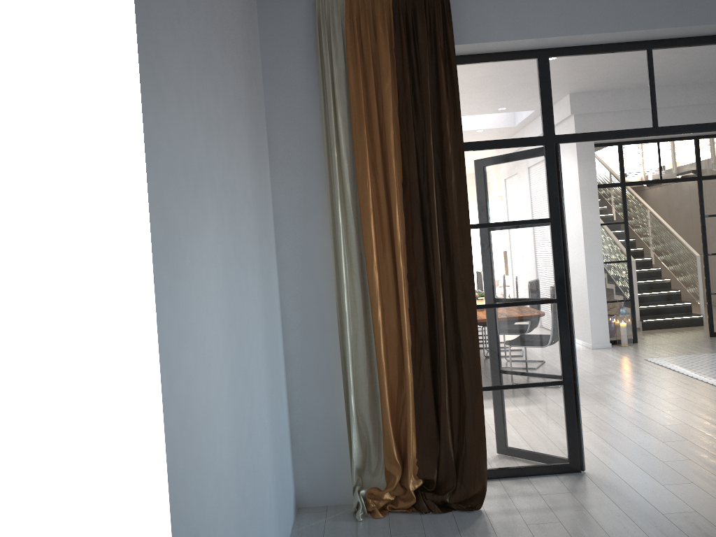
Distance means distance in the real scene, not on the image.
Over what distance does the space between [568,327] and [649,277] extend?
7.42m

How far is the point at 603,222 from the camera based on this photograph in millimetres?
8307

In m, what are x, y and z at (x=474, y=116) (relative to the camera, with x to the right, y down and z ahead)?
(0.74, -0.87, 3.95)

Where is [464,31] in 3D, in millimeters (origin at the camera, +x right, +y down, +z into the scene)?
(642, -1331, 3730)

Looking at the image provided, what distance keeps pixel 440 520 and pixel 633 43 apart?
313 cm

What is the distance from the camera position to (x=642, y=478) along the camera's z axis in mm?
3764

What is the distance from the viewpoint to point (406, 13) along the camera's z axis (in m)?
3.66

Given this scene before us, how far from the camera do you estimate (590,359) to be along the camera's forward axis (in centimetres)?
748

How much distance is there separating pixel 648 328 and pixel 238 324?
27.5 ft

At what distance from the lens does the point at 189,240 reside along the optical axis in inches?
72.4

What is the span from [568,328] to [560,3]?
199cm

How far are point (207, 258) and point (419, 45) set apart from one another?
85.5 inches

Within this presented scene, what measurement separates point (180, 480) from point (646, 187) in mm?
14115

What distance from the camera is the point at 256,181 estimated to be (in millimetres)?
3183

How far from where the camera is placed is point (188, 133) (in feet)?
6.32

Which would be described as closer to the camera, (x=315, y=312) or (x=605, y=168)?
(x=315, y=312)

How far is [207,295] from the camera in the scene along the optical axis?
2.00 meters

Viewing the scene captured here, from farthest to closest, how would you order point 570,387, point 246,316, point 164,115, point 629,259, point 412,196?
point 629,259 → point 570,387 → point 412,196 → point 246,316 → point 164,115

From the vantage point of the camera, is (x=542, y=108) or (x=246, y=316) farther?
(x=542, y=108)

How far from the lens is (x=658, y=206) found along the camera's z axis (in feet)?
43.6

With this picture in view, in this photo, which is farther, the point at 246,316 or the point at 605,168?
the point at 605,168

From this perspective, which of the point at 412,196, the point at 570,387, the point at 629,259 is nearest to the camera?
the point at 412,196

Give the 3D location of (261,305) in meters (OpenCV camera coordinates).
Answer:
(-0.47, 0.26, 3.05)
